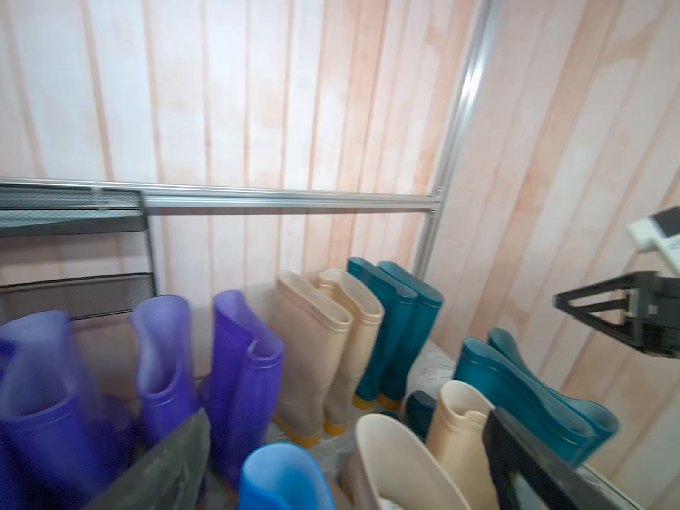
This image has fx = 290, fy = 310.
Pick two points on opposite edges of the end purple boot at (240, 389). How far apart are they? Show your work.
Actual size ≈ 23.1 cm
Edges: (228, 479), (251, 310)
Apparent size = √((251 − 228)² + (479 − 310)²) = 171 px
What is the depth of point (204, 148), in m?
0.489
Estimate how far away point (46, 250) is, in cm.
42.0
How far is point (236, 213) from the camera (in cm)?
55.8
